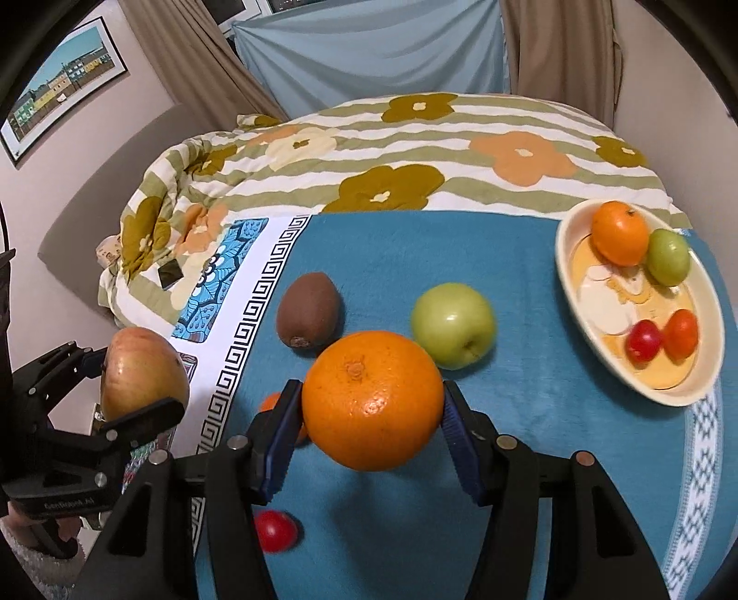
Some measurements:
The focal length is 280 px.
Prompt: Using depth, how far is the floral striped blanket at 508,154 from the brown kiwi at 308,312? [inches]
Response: 27.0

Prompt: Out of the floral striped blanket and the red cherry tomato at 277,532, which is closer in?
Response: red cherry tomato

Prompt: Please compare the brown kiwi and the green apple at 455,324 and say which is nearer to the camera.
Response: green apple

